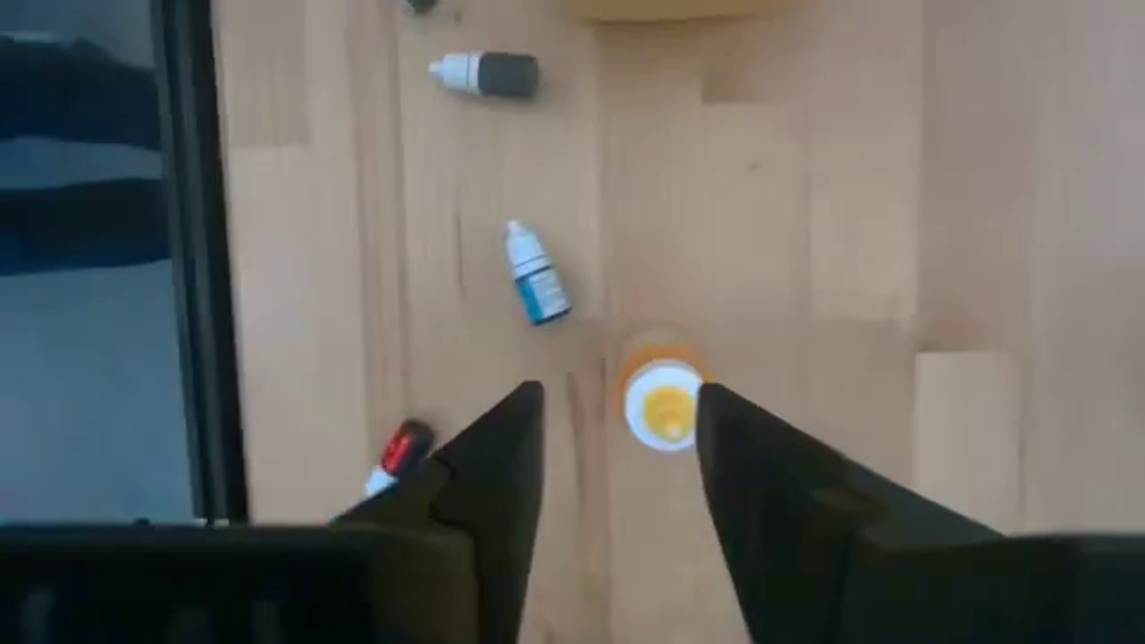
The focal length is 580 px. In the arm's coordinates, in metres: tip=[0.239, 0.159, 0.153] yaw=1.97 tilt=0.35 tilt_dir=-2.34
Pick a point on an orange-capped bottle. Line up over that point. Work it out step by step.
Orange-capped bottle: pixel (662, 406)
Going straight down, the gripper lands at: (637, 371)
Offset right in the picture ~ 0.008 m
Offset up in the picture ~ -0.010 m
Picture right, in the arm's axes = (cos(yaw), sin(yaw)) = (cos(1.97), sin(1.97)) = (-0.389, 0.921)
Picture up, in the arm's axes = (-sin(yaw), cos(yaw)) = (-0.921, -0.389)
Move = offset right * picture right + offset up * picture up = 0.008 * (-0.389, 0.921) + (-0.010) * (-0.921, -0.389) = (0.006, 0.011) m
New position = tip + move = (0.239, 0.159) + (0.006, 0.011) = (0.245, 0.170) m
Length of the move = sqrt(0.006**2 + 0.011**2) = 0.013 m
Lined up before moving (within 0.02 m)? 0.013 < 0.02, so yes
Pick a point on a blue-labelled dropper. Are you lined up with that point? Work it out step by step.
Blue-labelled dropper: pixel (534, 283)
Going straight down, the gripper lands at: (637, 371)
Offset right in the picture ~ -0.048 m
Offset up in the picture ~ 0.029 m
Picture right, in the arm's axes = (cos(yaw), sin(yaw)) = (cos(1.97), sin(1.97)) = (-0.389, 0.921)
Picture up, in the arm's axes = (-sin(yaw), cos(yaw)) = (-0.921, -0.389)
Move = offset right * picture right + offset up * picture up = -0.048 * (-0.389, 0.921) + 0.029 * (-0.921, -0.389) = (-0.008, -0.055) m
New position = tip + move = (0.239, 0.159) + (-0.008, -0.055) = (0.231, 0.104) m
Length of the move = sqrt((-0.008)**2 + (-0.055)**2) = 0.056 m
Lined up (within 0.02 m)? 0.056 >= 0.02, so no
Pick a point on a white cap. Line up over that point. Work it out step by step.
White cap: pixel (457, 72)
Going straight down, the gripper lands at: (637, 371)
Offset right in the picture ~ -0.083 m
Offset up in the picture ~ 0.123 m
Picture right, in the arm's axes = (cos(yaw), sin(yaw)) = (cos(1.97), sin(1.97)) = (-0.389, 0.921)
Picture up, in the arm's axes = (-sin(yaw), cos(yaw)) = (-0.921, -0.389)
Move = offset right * picture right + offset up * picture up = -0.083 * (-0.389, 0.921) + 0.123 * (-0.921, -0.389) = (-0.081, -0.124) m
New position = tip + move = (0.239, 0.159) + (-0.081, -0.124) = (0.158, 0.035) m
Length of the move = sqrt((-0.081)**2 + (-0.124)**2) = 0.148 m
Lined up before moving (within 0.02 m)? 0.148 >= 0.02, so no
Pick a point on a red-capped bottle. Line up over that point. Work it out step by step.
Red-capped bottle: pixel (396, 453)
Going straight down, the gripper lands at: (637, 371)
Offset right in the picture ~ -0.114 m
Offset up in the picture ~ -0.051 m
Picture right, in the arm's axes = (cos(yaw), sin(yaw)) = (cos(1.97), sin(1.97)) = (-0.389, 0.921)
Picture up, in the arm's axes = (-sin(yaw), cos(yaw)) = (-0.921, -0.389)
Move = offset right * picture right + offset up * picture up = -0.114 * (-0.389, 0.921) + (-0.051) * (-0.921, -0.389) = (0.091, -0.085) m
New position = tip + move = (0.239, 0.159) + (0.091, -0.085) = (0.330, 0.074) m
Length of the move = sqrt(0.091**2 + (-0.085)**2) = 0.125 m
Lined up before moving (within 0.02 m)? 0.125 >= 0.02, so no
